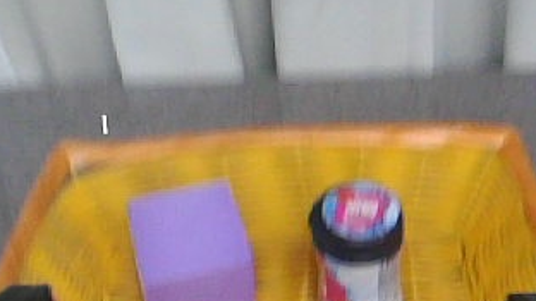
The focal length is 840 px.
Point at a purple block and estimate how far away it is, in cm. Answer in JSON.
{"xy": [194, 260], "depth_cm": 44.0}
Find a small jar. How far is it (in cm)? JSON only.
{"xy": [356, 221], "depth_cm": 43.2}
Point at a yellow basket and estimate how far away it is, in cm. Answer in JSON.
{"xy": [481, 243], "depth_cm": 49.1}
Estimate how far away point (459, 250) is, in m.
0.509
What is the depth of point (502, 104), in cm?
63.9
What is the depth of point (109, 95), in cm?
67.6
